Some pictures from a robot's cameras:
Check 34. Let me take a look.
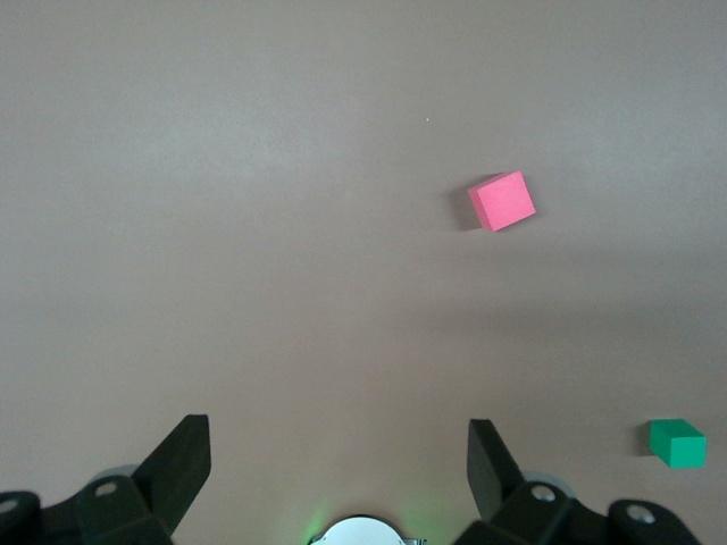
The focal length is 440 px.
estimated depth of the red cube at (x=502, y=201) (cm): 56.3
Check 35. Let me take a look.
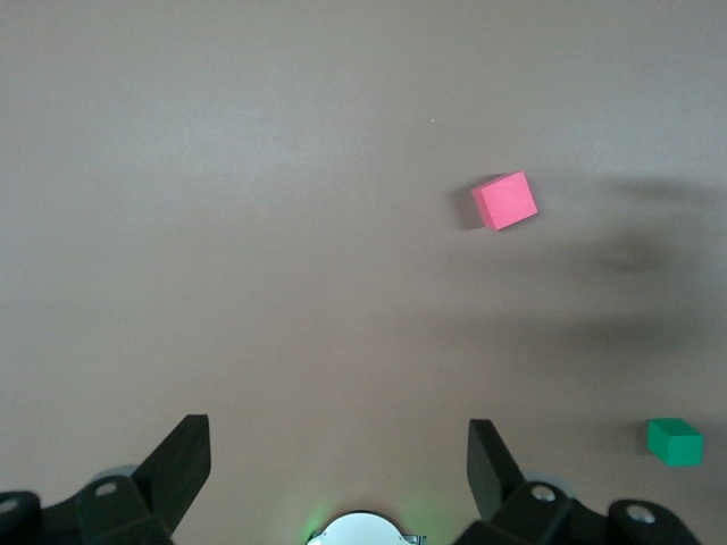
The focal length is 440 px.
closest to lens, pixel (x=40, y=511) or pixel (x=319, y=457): pixel (x=40, y=511)
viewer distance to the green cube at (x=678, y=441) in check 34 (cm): 63.3
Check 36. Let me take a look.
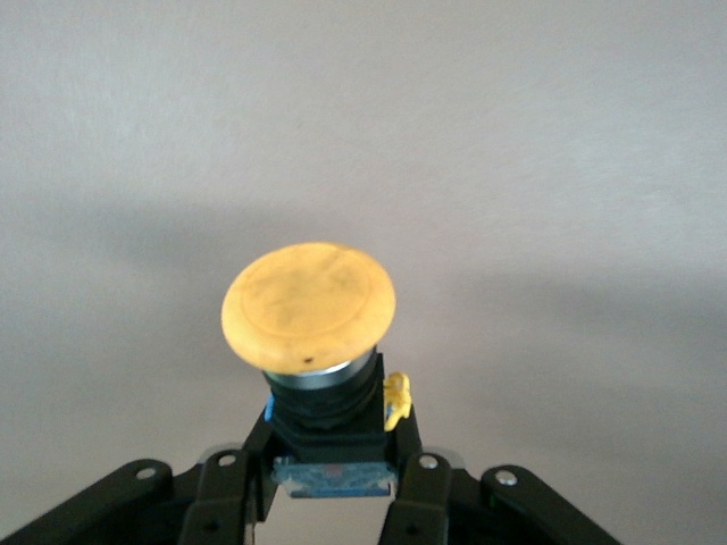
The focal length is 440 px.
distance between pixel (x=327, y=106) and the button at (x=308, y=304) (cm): 17.1
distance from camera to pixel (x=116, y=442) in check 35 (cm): 72.1
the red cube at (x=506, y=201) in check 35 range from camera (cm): 57.5
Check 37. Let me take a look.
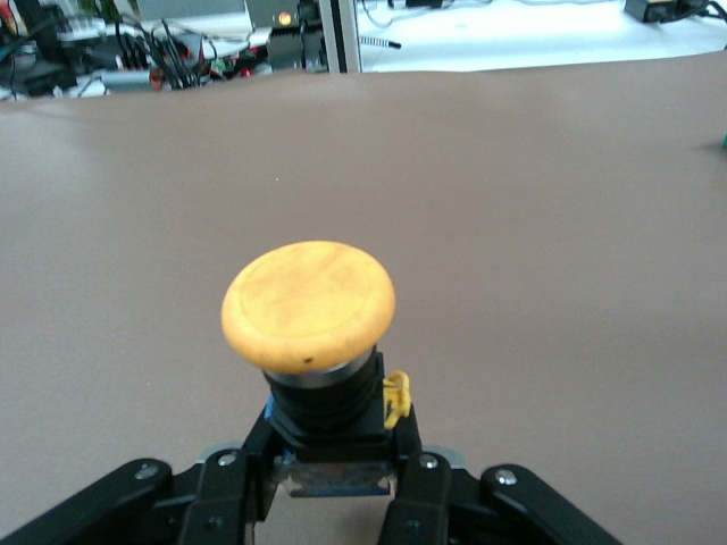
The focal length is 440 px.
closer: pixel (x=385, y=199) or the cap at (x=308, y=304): cap at (x=308, y=304)
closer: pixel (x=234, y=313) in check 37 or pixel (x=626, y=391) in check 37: pixel (x=234, y=313) in check 37
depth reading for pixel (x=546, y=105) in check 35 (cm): 60.6
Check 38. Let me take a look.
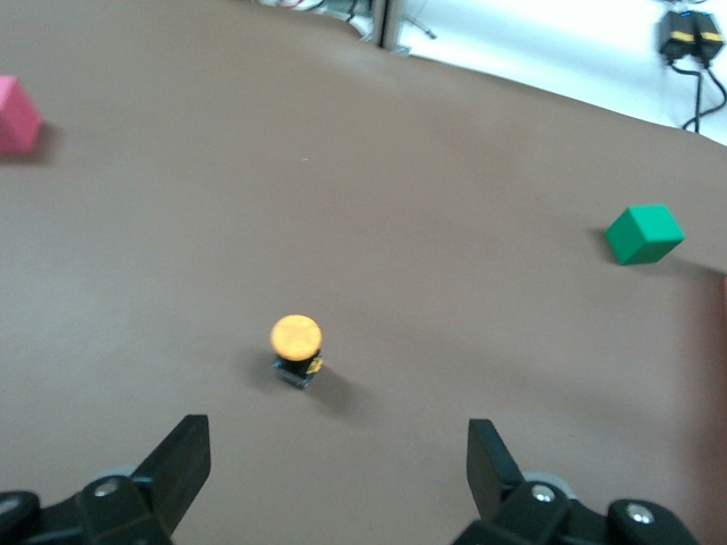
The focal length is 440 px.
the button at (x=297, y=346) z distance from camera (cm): 35.2
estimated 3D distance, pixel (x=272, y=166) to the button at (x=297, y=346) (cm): 27.6
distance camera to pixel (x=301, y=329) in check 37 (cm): 9.0
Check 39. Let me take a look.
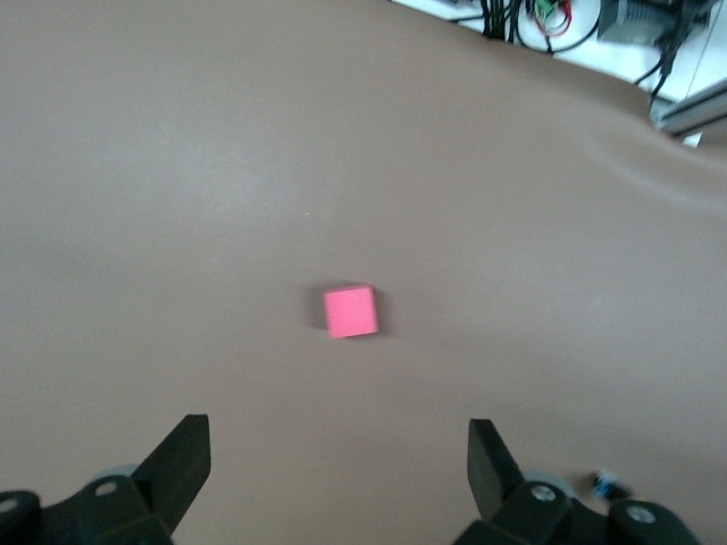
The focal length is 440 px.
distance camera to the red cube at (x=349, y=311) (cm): 56.6
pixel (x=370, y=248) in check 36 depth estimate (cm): 24.7
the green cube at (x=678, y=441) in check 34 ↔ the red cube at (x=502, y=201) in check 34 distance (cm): 44.1
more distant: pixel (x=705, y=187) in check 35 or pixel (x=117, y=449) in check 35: pixel (x=117, y=449) in check 35
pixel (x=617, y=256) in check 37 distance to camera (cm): 27.9
